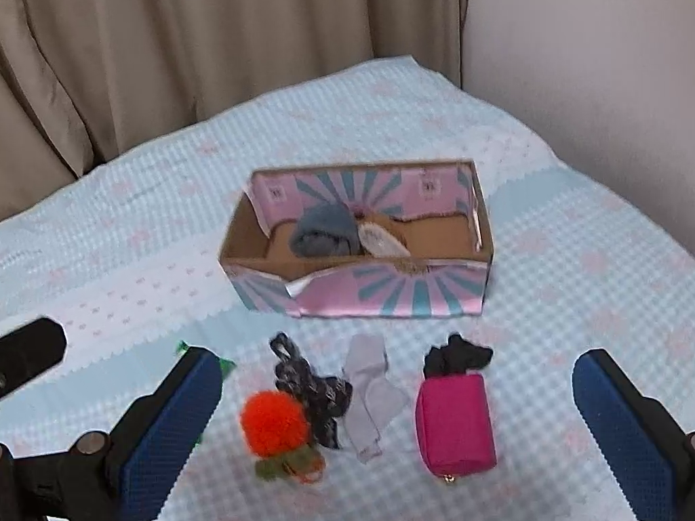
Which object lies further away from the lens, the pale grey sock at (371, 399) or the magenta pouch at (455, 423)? The pale grey sock
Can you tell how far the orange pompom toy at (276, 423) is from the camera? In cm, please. 35 centimeters
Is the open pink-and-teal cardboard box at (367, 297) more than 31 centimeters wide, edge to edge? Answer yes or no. No
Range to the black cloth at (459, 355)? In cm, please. 42 centimeters
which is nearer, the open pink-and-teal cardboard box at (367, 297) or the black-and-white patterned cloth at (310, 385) The black-and-white patterned cloth
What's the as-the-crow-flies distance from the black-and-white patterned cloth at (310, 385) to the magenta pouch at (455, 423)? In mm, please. 151 millimeters
